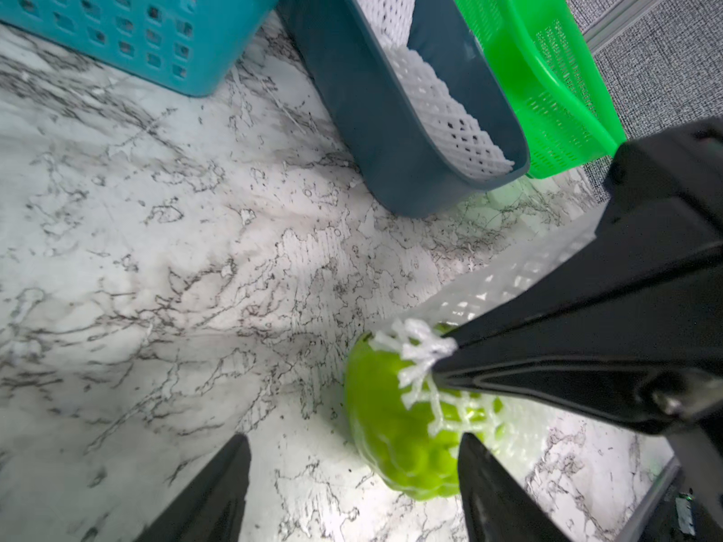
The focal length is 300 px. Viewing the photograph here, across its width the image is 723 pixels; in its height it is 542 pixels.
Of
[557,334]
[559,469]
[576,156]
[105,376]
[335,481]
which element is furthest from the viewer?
[576,156]

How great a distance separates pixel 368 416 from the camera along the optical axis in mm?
121

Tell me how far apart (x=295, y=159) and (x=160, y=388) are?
141 millimetres

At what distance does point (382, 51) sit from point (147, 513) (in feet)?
0.743

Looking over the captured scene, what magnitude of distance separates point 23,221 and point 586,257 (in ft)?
0.604

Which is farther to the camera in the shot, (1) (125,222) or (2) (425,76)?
(2) (425,76)

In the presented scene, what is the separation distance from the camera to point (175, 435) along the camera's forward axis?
0.114 metres

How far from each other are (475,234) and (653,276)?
0.761 feet

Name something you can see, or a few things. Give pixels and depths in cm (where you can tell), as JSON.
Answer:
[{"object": "yellow-green custard apple", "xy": [398, 436], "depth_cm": 11.2}, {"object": "white foam net", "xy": [418, 349]}, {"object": "dark blue bin", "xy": [374, 117], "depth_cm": 19.2}]

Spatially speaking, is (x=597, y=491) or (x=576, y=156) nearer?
(x=597, y=491)

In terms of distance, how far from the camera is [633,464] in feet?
1.112

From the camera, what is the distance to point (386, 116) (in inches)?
7.27

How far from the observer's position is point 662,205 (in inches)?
3.05

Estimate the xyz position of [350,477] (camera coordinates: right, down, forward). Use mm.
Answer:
(-6, 97, 150)

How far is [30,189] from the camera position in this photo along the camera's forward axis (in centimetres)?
11.0

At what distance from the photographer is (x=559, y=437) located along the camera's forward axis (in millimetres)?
271

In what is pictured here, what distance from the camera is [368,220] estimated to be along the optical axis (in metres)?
0.216

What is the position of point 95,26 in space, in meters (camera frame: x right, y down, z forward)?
(-0.112, -0.096, 0.124)
